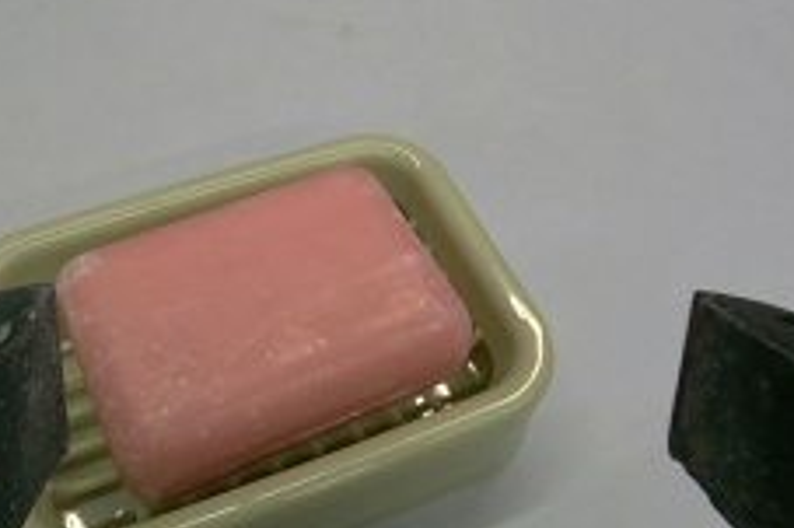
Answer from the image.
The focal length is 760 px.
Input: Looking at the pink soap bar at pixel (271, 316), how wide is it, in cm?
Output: 5.3 cm.
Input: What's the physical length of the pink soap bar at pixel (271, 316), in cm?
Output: 7.4 cm.
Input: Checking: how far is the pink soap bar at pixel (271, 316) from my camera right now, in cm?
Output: 15.3 cm.
